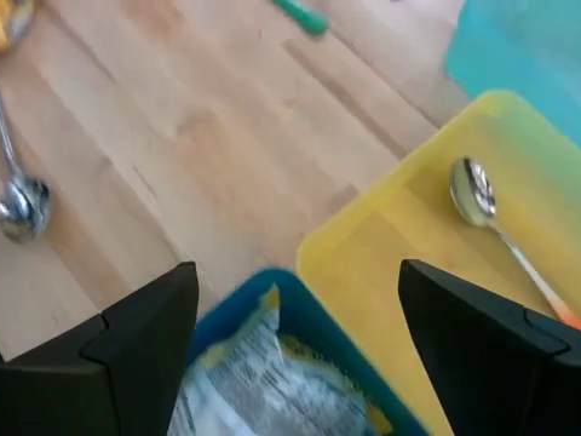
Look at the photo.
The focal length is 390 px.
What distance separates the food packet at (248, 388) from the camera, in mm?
211
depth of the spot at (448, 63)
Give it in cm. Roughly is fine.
34
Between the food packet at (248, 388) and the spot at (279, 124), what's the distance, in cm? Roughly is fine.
20
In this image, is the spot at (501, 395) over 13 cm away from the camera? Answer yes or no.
no
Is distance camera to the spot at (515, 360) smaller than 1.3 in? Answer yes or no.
no
